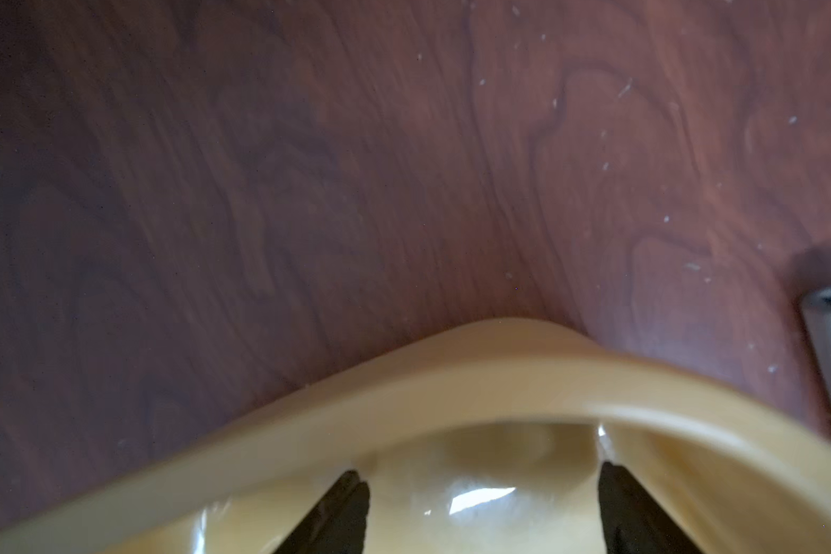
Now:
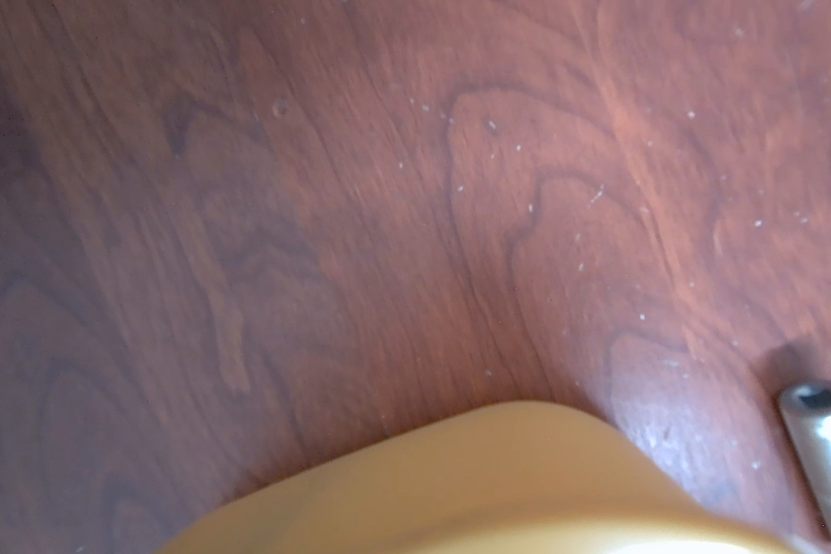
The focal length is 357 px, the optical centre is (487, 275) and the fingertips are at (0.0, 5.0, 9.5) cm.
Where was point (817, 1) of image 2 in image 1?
out of view
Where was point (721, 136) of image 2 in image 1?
[760, 23]
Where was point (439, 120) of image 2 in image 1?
[459, 6]
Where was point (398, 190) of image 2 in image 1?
[417, 84]
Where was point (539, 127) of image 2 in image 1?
[565, 13]
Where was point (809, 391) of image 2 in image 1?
out of view
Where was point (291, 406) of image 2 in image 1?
[315, 308]
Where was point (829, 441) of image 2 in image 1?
out of view
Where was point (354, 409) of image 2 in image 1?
[376, 311]
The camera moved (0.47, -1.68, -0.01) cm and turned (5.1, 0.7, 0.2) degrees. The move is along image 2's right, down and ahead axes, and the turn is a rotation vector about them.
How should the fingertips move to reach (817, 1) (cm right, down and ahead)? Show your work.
In image 1: out of view, so can't triangulate
Depth by eye ~ 9.6 cm
Right of the camera ~ 8.9 cm
Down from the camera ~ -6.9 cm
From the fingertips = (right, down, depth) - fingertips = (8.9, -6.9, 9.6) - (0.0, 5.0, 9.5) = (8.9, -11.9, 0.1) cm
Is that point where the fingertips would close? no
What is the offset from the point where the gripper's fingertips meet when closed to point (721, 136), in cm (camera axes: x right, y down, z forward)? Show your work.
In image 1: (760, 23)
Lens distortion: small, but non-square pixels can throw off triangulation
Depth by eye ~ 9.8 cm
Right of the camera ~ 6.4 cm
Down from the camera ~ -3.6 cm
From the fingertips = (right, down, depth) - fingertips = (6.4, -3.6, 9.8) - (0.0, 5.0, 9.5) = (6.4, -8.6, 0.3) cm
Is that point where the fingertips would close? no
